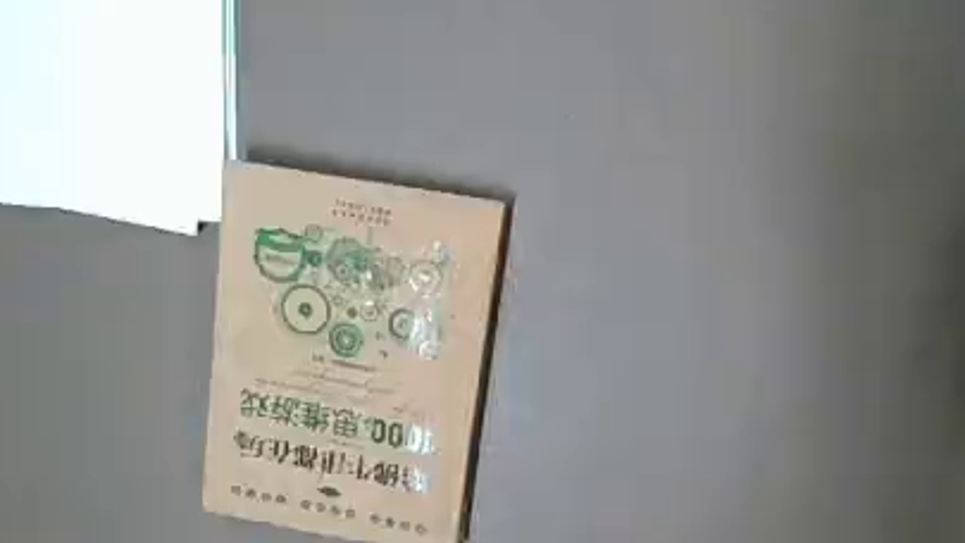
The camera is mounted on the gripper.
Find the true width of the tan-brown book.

around 0.173 metres

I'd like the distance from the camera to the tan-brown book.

around 0.567 metres

